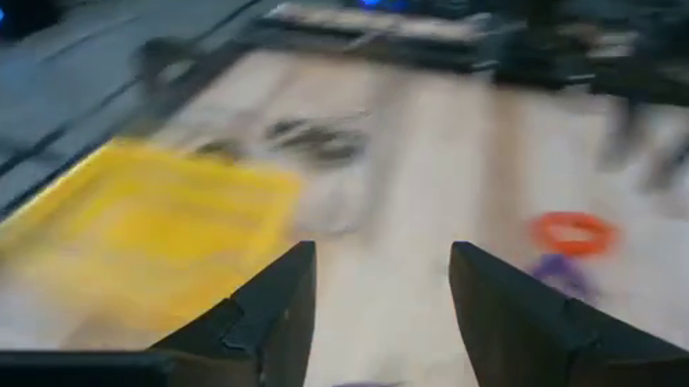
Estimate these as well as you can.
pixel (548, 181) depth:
16 inches
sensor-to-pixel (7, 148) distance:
76 inches
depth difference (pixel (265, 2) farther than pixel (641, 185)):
119 inches
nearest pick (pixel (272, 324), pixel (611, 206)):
pixel (272, 324)
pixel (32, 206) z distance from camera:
11 inches
